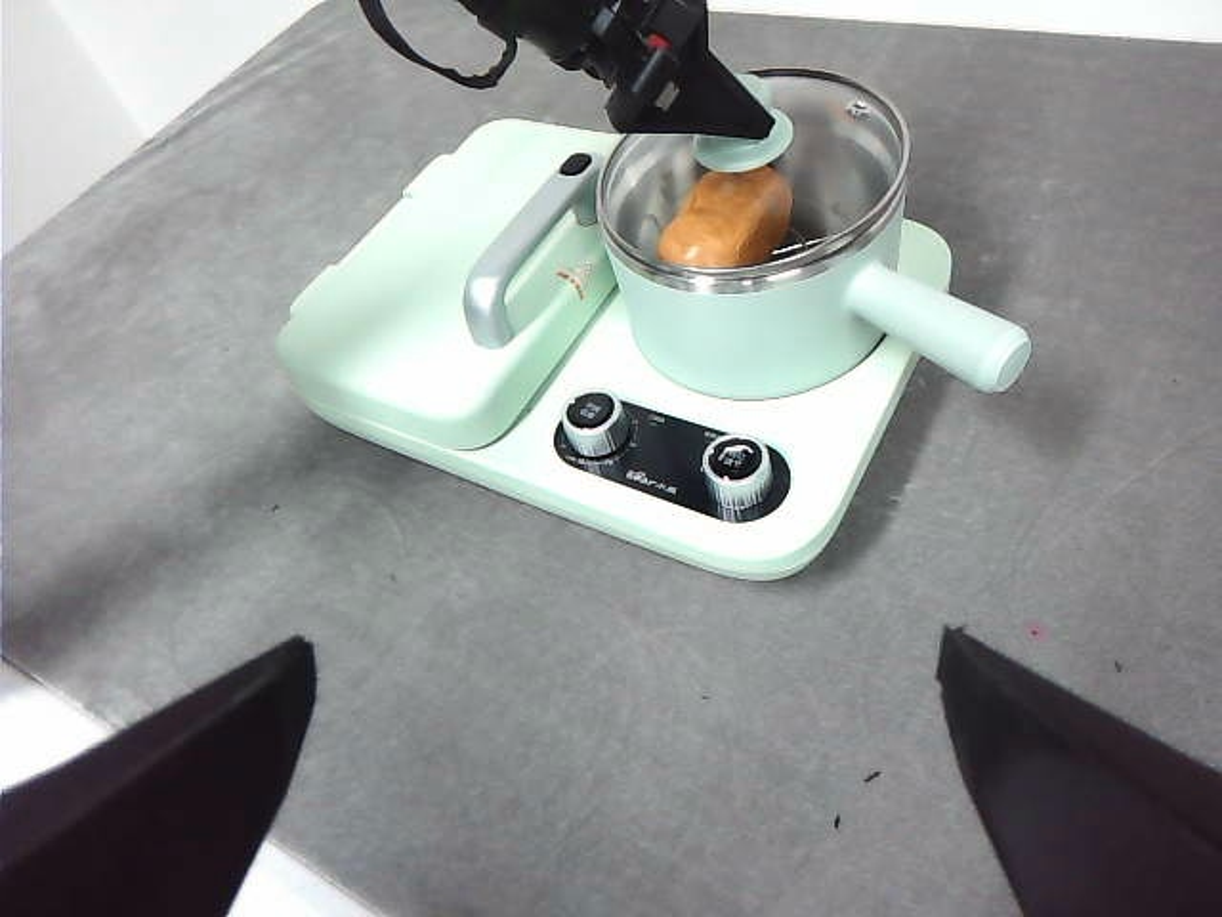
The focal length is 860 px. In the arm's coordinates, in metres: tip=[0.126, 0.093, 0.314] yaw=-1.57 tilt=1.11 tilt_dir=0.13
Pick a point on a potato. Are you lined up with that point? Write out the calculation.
Potato: at (728, 216)
Spot straight below the gripper: below the picture
Gap right in the picture ≈ 0.014 m
Gap up in the picture ≈ 0.312 m
Picture right, in the arm's axes = (cos(yaw), sin(yaw)) = (cos(-1.57), sin(-1.57)) = (0.001, -1.000)
Picture up, in the arm's axes = (-sin(yaw), cos(yaw)) = (1.000, 0.001)
Move = gap right × picture right + gap up × picture up = 0.014 × (0.001, -1.000) + 0.312 × (1.000, 0.001) = (0.312, -0.014) m
Goal = tip + move = (0.126, 0.093) + (0.312, -0.014) = (0.438, 0.079) m
Length of the move = √(0.312² + (-0.014)²) = 0.312 m
Lined up (within 0.02 m)? 0.312 ≥ 0.02, so no
